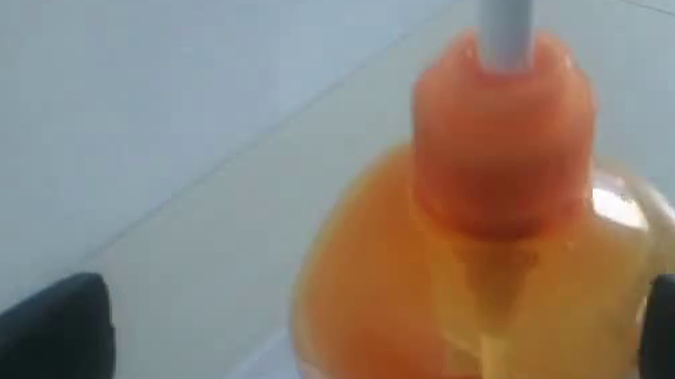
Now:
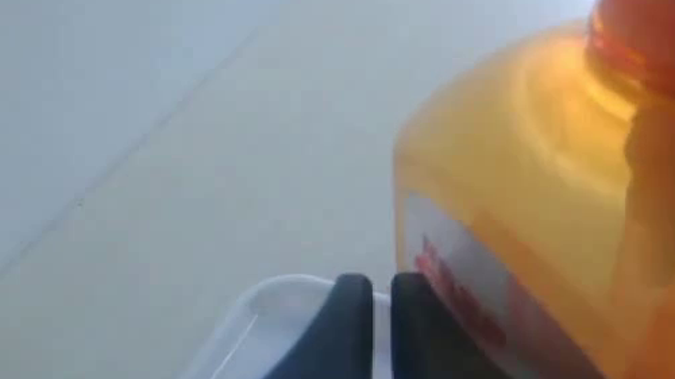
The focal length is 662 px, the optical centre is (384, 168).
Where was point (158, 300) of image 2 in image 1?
[264, 267]
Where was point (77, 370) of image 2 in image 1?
[189, 310]
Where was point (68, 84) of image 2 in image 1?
[236, 64]
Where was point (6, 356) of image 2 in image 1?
[143, 283]
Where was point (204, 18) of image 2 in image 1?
[370, 12]
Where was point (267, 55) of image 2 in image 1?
[422, 53]
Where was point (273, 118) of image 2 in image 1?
[407, 118]
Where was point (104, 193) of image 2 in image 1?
[250, 159]
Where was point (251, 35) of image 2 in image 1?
[414, 29]
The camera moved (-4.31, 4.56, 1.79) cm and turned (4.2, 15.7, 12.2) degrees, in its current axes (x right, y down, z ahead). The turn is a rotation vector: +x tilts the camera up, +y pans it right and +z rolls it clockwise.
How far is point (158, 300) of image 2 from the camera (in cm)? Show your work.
Match in image 1: (264, 267)
Lens distortion: small
Without the rotation = (264, 267) rotated by (-4.2, -15.7, -12.2) degrees = (92, 375)
Parallax in y = 375 - 300 = 75 px
Pixels from centre = 375 - 168 = 207 px
Depth = (focal length * move down - pixels from centre * move ahead) / parallax = (662 * 4.56 - 207 * 1.79) / 75 = (3018.72 - 370.53) / 75 = 2648.19 / 75 = 35.3 cm
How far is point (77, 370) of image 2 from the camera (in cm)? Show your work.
Match in image 1: (189, 310)
Lens distortion: small
Without the rotation = (189, 310) rotated by (-4.2, -15.7, -12.2) degrees = (10, 448)
Parallax in y = 448 - 370 = 78 px
Pixels from centre = 448 - 168 = 280 px
Depth = (focal length * move down - pixels from centre * move ahead) / parallax = (662 * 4.56 - 280 * 1.79) / 78 = (3018.72 - 501.2) / 78 = 2517.52 / 78 = 32.3 cm
